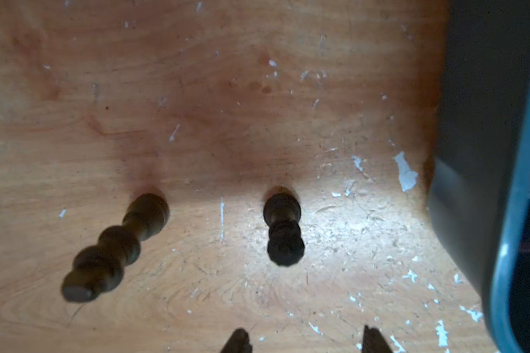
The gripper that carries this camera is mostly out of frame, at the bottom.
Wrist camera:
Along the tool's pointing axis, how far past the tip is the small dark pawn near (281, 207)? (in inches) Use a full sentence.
The forward offset of the small dark pawn near (281, 207) from the gripper's fingertips along the approach axis is 2 inches.
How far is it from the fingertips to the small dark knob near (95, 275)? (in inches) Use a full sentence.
The straight-line distance between the gripper tips and the small dark knob near (95, 275) is 3 inches.
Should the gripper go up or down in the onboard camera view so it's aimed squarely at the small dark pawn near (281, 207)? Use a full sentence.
In image space, the end effector points at the small dark pawn near (281, 207) after moving up.
